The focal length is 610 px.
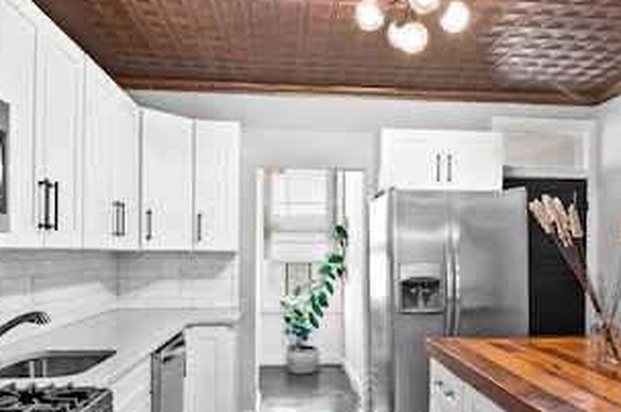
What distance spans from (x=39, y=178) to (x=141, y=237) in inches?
58.4

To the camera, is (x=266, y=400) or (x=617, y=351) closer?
(x=617, y=351)

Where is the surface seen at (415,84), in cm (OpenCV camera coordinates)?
(82, -91, 471)

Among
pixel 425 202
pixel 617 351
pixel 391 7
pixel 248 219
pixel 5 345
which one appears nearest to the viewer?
pixel 617 351

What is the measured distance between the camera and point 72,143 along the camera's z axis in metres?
2.90

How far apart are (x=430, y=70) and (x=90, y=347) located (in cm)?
291

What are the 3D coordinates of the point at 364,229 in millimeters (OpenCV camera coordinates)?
(456, 207, 4998)

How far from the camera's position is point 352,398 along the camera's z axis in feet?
17.5

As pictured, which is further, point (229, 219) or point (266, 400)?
point (266, 400)

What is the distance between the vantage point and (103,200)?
3312 mm

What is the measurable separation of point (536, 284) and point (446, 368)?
250 cm

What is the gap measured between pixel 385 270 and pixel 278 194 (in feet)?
9.17

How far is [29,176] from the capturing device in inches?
93.8

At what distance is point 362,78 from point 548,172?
171cm

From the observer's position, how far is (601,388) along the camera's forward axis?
174cm

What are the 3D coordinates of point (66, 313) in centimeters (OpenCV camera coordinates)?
(-140, 63, 355)

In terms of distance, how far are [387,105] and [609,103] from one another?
1.79 meters

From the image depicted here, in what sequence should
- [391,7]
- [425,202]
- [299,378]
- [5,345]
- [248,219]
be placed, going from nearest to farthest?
[5,345], [391,7], [425,202], [248,219], [299,378]

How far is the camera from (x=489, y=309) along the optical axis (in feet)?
12.7

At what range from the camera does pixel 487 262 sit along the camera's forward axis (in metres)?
3.92

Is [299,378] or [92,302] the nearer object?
[92,302]

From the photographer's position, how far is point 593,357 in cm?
223

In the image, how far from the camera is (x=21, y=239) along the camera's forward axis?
2.28 meters
